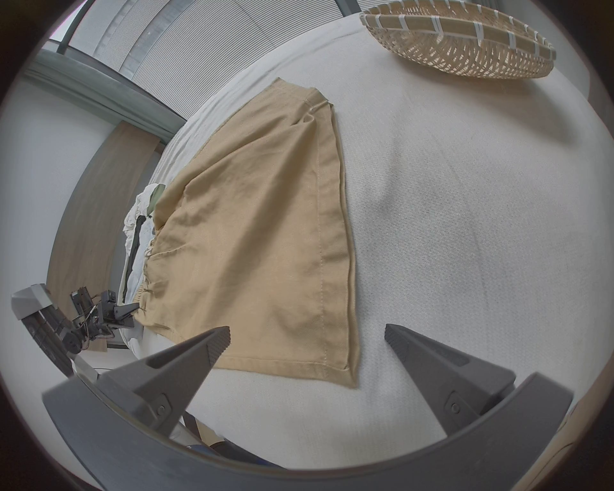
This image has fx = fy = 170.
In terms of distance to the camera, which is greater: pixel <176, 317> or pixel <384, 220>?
Pixel <176, 317>

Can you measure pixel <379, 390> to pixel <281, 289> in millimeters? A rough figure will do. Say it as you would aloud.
Ninety-seven millimetres

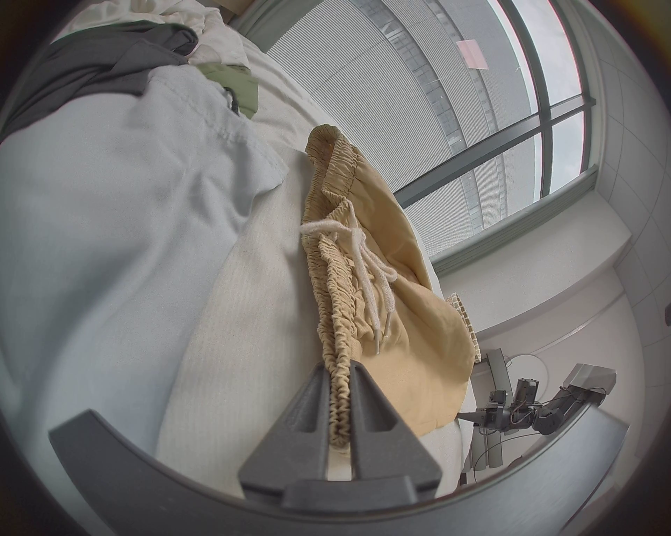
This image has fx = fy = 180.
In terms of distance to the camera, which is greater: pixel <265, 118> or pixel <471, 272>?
Pixel <471, 272>

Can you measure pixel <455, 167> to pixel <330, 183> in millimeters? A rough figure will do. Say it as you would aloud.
One thousand four hundred forty-nine millimetres

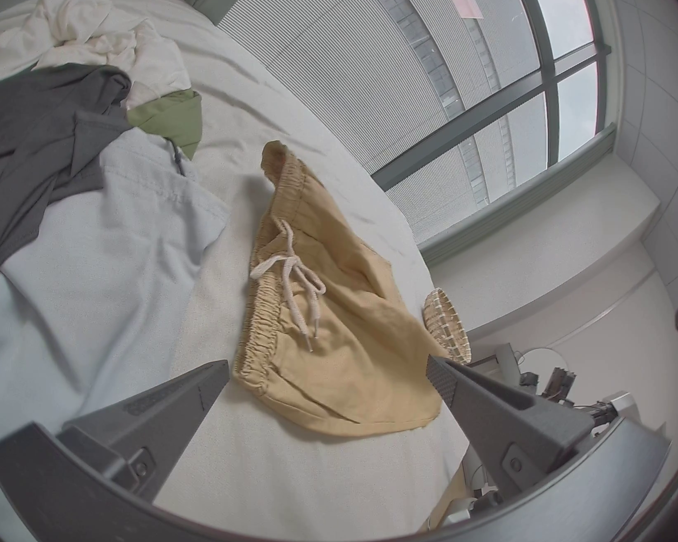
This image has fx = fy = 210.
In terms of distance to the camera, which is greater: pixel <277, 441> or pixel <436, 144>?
Pixel <436, 144>

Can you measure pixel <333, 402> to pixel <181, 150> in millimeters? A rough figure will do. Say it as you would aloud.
Three hundred nineteen millimetres

